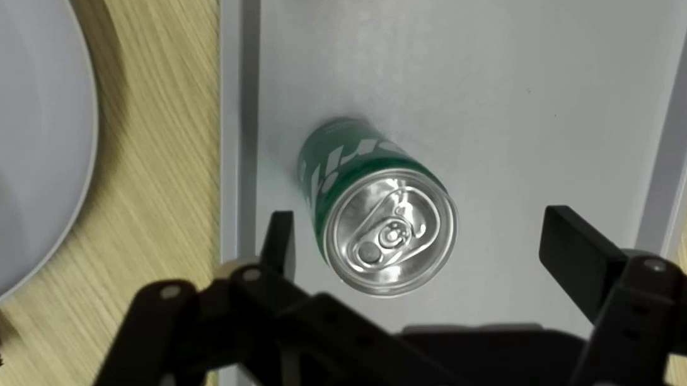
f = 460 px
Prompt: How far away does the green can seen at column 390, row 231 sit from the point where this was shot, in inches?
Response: approx. 6.9 in

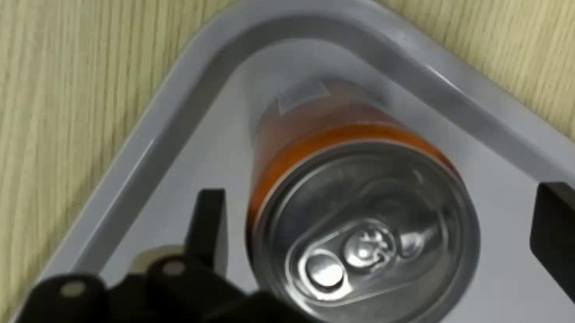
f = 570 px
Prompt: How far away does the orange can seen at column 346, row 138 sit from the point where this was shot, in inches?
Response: approx. 5.8 in

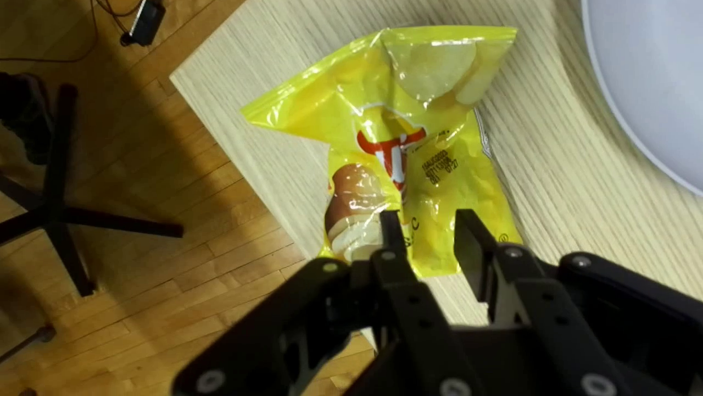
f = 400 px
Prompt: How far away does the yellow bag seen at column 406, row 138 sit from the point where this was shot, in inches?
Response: approx. 6.8 in

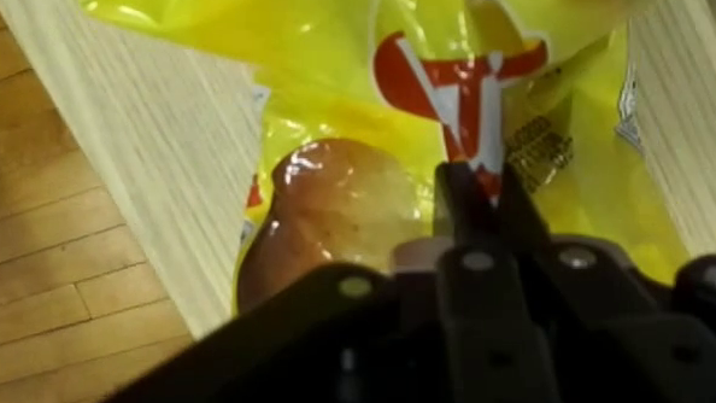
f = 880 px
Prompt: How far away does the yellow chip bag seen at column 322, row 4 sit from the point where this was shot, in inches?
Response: approx. 6.5 in

